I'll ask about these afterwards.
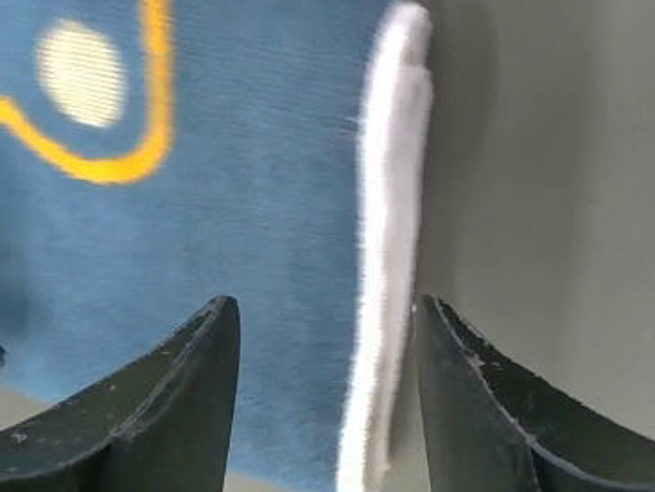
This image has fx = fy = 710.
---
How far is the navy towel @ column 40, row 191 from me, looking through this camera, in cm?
Roughly 20.0 centimeters.
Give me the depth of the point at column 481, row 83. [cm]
Roughly 16.4 centimeters.
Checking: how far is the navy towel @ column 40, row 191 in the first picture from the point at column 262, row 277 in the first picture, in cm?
Roughly 7.1 centimeters.
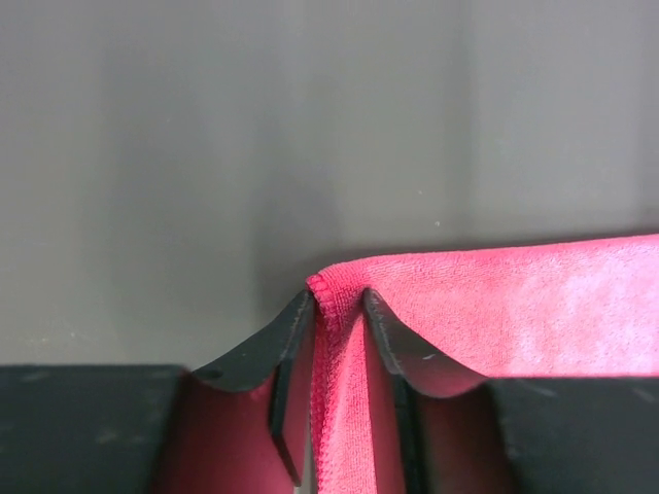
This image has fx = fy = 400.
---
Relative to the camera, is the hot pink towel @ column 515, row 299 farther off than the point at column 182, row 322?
Yes.
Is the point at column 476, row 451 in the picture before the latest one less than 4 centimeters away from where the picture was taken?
No.
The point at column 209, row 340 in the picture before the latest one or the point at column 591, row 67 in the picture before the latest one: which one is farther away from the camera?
The point at column 591, row 67 in the picture before the latest one.
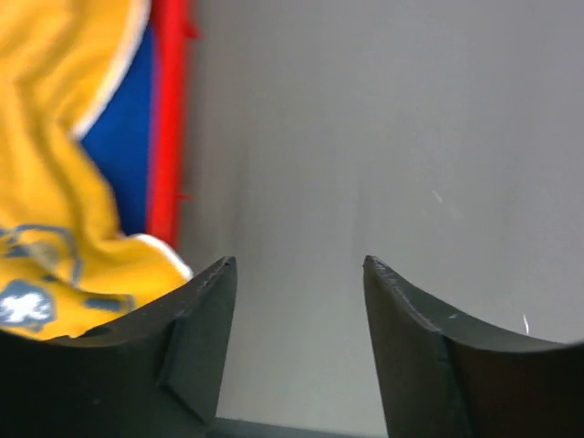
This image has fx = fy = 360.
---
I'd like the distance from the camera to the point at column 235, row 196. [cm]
Roughly 32.5 centimeters.
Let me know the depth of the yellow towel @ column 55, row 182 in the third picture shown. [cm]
Roughly 26.6 centimeters.
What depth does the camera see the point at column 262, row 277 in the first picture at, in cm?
Roughly 17.9 centimeters.
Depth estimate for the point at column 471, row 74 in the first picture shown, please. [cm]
Roughly 16.4 centimeters.
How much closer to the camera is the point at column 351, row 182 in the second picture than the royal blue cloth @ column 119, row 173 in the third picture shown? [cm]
14.2 centimeters.
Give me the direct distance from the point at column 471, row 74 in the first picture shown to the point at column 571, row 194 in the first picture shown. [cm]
Roughly 3.6 centimeters.
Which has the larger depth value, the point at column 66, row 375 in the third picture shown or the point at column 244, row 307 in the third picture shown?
The point at column 244, row 307 in the third picture shown.
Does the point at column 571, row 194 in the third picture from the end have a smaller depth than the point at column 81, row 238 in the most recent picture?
Yes.
